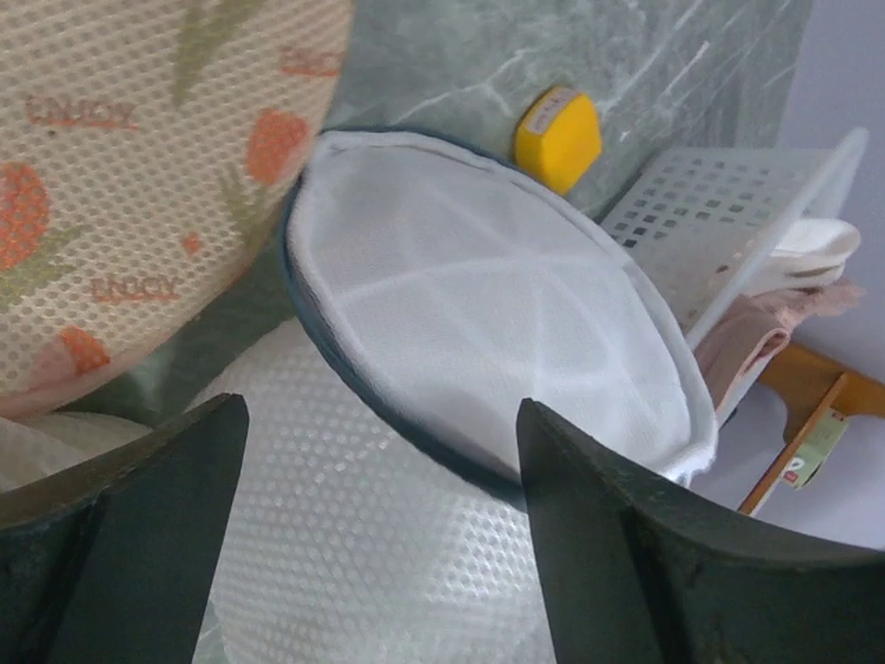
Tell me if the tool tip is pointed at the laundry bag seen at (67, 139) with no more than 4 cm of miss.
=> no
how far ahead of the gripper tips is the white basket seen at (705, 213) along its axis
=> 18.9 cm
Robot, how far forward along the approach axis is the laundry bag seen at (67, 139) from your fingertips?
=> 3.8 cm
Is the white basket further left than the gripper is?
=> no
